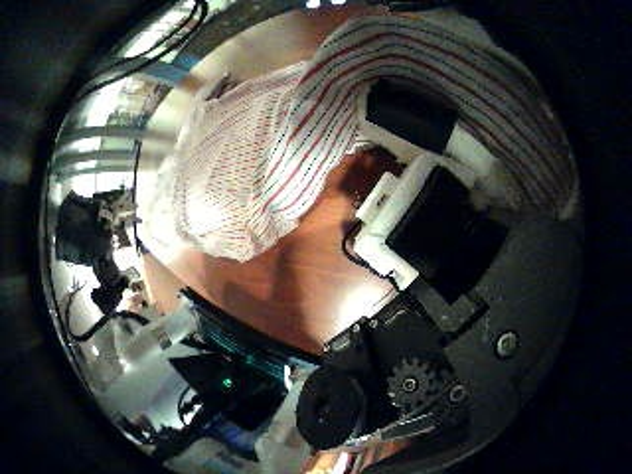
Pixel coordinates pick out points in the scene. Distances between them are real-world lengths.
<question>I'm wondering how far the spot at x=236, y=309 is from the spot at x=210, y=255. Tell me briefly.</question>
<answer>Around 9.2 cm.</answer>
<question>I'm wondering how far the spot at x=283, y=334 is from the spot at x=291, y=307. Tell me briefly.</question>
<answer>Around 5.3 cm.</answer>
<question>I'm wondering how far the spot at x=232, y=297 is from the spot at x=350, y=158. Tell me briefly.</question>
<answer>Around 23.6 cm.</answer>
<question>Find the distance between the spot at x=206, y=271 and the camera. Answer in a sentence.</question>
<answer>The depth is 21.5 cm.</answer>
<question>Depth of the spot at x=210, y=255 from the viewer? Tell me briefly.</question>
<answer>About 20.3 cm from the camera.</answer>
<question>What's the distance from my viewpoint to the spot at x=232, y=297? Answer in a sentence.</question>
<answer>It's roughly 19.9 cm from the lens.</answer>
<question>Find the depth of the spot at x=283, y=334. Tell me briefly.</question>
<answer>About 17.2 cm.</answer>
